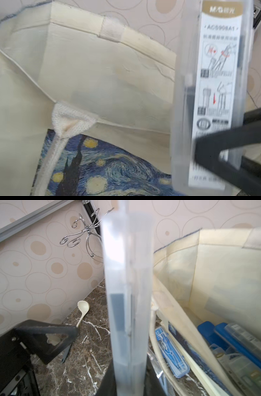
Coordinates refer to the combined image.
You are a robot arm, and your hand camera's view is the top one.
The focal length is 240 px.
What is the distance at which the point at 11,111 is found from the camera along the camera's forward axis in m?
0.271

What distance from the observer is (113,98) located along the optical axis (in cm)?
46.0

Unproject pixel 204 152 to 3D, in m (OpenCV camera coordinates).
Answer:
(0.045, 0.031, 0.140)

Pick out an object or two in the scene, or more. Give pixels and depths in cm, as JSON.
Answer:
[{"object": "bag", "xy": [16, 103], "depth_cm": 26.5}]

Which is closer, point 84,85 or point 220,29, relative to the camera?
point 220,29

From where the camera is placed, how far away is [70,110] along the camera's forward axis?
8.69 inches

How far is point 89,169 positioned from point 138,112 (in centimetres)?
16.4

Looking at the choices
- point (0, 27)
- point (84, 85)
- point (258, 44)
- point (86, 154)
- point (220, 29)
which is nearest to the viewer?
point (220, 29)

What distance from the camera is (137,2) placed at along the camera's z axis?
1.802 ft

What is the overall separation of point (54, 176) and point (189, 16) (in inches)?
10.49

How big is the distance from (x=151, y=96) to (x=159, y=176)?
16.1cm

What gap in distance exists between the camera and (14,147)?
0.983 ft

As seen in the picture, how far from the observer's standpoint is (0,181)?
12.81 inches

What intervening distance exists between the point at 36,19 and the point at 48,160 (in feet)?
0.551

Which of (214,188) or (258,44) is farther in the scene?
(258,44)

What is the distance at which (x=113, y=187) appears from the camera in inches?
14.19

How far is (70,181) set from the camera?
0.336 meters

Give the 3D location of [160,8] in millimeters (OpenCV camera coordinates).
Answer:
(77, -204, 580)
